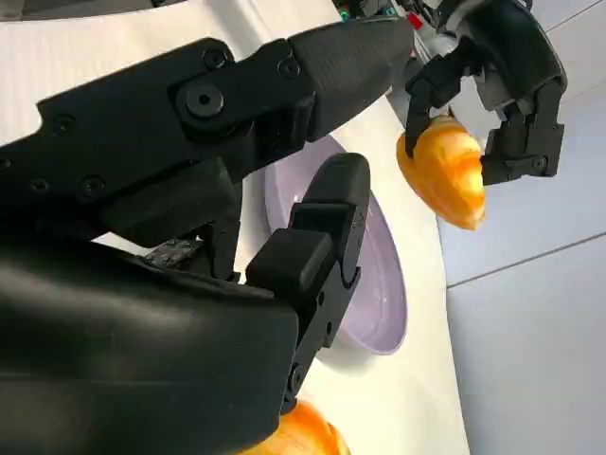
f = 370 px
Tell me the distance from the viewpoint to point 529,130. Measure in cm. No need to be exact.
The depth is 21 cm.
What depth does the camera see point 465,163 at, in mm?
Point 465,163 sits about 217 mm away.
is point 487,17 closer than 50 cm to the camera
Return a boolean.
True
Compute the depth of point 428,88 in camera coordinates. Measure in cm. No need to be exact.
Its depth is about 25 cm.
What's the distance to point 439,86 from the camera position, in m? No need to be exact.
Estimated at 0.25 m.
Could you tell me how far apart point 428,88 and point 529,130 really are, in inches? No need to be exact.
~3 in
